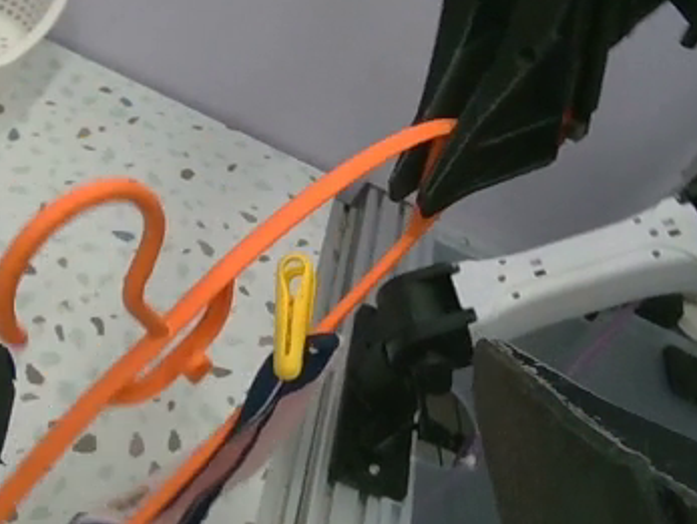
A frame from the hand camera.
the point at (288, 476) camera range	0.643 metres
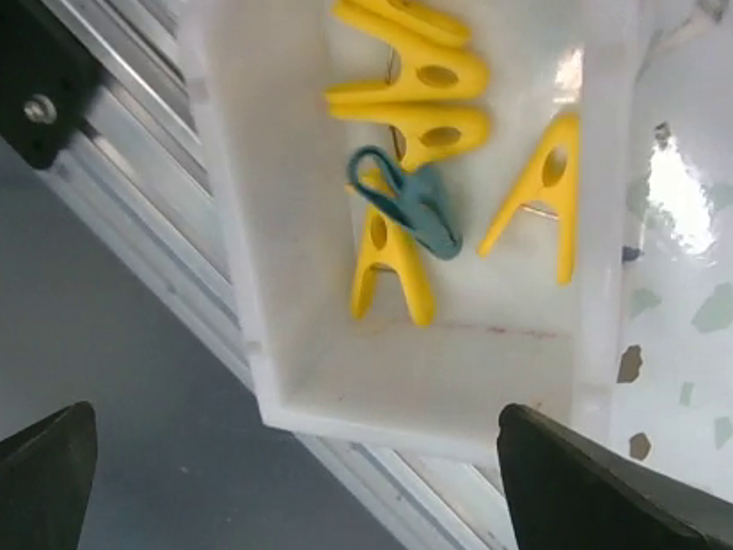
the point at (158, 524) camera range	0.448 metres
